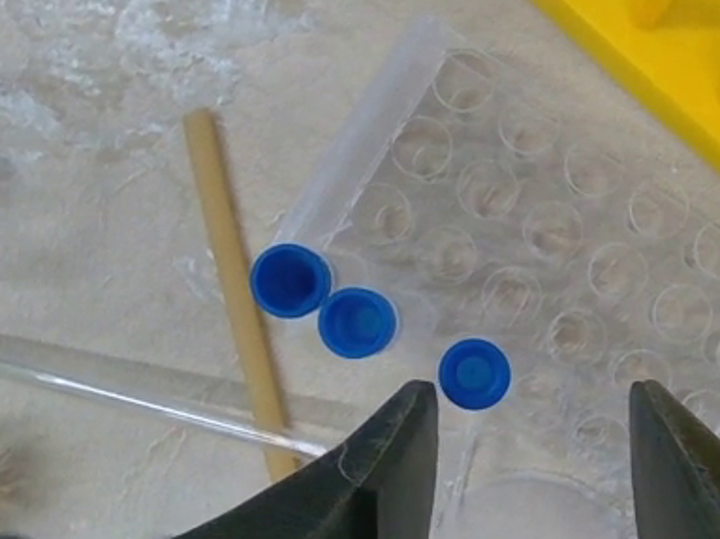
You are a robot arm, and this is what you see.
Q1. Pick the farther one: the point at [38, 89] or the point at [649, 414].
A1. point at [38, 89]

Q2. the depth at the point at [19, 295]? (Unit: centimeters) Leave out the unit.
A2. 25.3

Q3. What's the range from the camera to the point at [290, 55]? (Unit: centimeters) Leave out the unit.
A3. 24.1

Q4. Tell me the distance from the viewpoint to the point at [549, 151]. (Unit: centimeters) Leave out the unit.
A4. 22.7

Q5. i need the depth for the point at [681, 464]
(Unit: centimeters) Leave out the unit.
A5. 9.2

